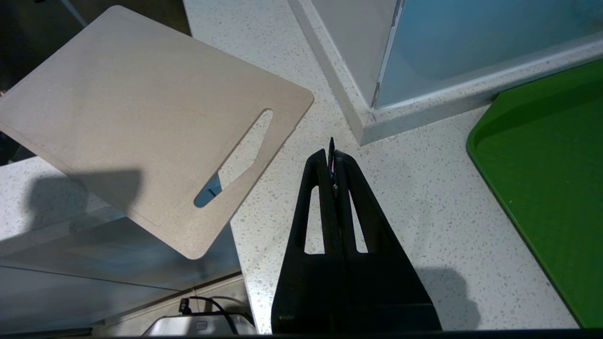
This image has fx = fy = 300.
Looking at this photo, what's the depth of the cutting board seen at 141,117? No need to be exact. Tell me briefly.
Around 15 inches.
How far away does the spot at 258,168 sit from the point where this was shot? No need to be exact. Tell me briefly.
About 14 inches.
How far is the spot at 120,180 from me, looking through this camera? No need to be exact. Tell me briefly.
Estimated at 14 inches.
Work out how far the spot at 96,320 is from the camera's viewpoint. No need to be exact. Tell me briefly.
Around 41 inches.
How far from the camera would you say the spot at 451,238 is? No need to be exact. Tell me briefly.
Its depth is about 12 inches.
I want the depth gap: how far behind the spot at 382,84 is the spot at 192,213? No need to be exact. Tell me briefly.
Around 2 inches, I think.
